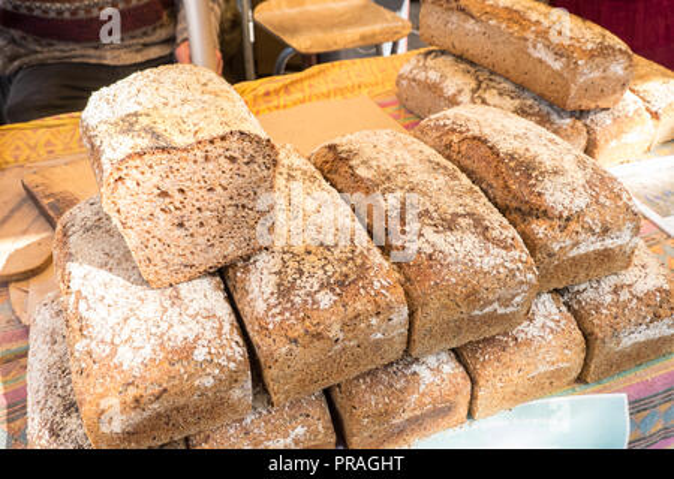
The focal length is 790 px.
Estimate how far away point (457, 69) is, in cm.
126.4
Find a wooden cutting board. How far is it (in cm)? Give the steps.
Pixel: (59, 184)
Edges: (32, 198), (92, 171)
Apparent size = sqrt((92 - 32)^2 + (198 - 171)^2) = 66 px
Real size ≈ 8.8 cm
Depth = focal length * real size / apparent size = 790 * 8.8 / 66 = 105.3 cm
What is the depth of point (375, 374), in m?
0.79
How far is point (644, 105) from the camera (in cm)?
119.9
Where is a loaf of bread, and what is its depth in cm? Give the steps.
Pixel: (318, 291)
Edges: (297, 153), (330, 383)
Apparent size = sqrt((330 - 297)^2 + (383 - 153)^2) = 232 px
Real size ≈ 22.0 cm
Depth = focal length * real size / apparent size = 790 * 22.0 / 232 = 74.9 cm
